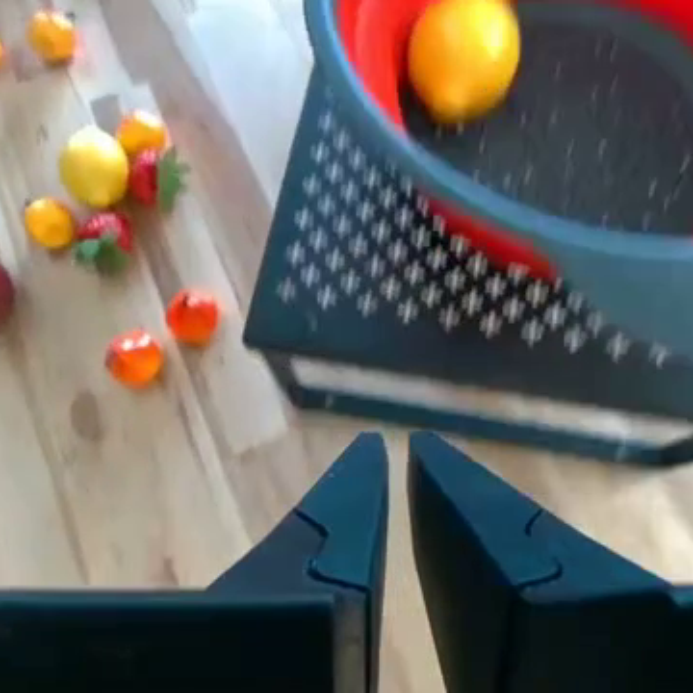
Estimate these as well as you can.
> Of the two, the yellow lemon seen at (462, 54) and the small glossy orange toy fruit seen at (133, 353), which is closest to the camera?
yellow lemon
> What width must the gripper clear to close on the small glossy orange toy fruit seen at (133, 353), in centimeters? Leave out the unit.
3.2
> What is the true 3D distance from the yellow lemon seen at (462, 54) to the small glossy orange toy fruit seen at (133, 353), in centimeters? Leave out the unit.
23.5
